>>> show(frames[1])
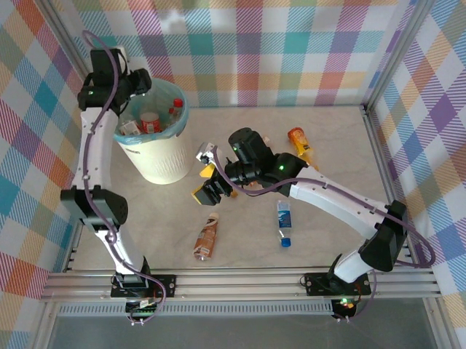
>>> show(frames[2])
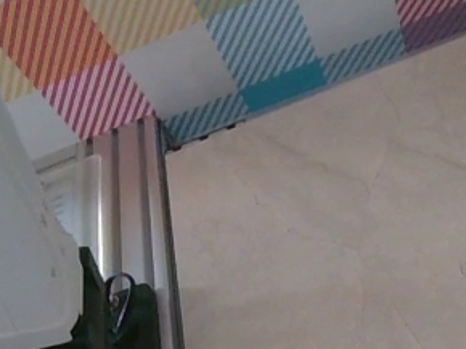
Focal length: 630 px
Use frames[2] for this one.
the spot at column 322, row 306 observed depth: 44.7 centimetres
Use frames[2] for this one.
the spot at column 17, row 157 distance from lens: 28.6 centimetres
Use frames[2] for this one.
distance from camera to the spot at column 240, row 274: 49.6 centimetres
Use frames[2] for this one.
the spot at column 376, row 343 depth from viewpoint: 41.0 centimetres
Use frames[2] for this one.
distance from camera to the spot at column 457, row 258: 42.7 centimetres
